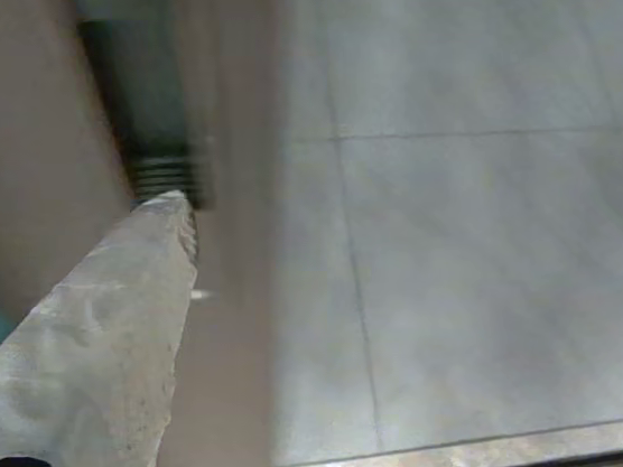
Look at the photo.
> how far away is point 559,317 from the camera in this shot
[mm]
Depth: 1252 millimetres.
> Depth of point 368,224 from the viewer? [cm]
130.3 centimetres.
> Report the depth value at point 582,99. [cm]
Roughly 144.6 centimetres from the viewpoint.
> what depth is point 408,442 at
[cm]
Looks like 115.2 centimetres.
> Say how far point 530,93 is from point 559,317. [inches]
Roughly 18.7 inches.
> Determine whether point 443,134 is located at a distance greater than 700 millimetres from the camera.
yes
